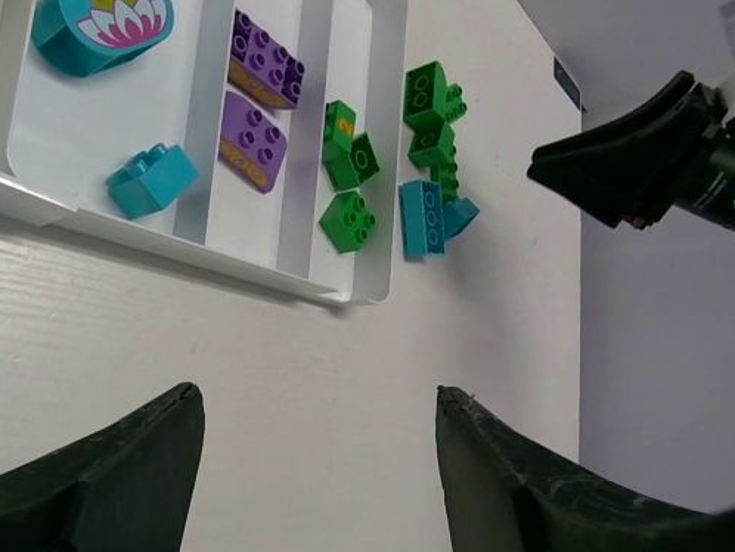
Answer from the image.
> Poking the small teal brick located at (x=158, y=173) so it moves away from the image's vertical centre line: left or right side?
right
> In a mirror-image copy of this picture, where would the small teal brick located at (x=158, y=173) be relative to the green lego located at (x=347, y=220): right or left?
right
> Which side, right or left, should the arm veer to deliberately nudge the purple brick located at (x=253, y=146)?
left
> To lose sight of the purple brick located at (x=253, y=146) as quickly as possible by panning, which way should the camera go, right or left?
right
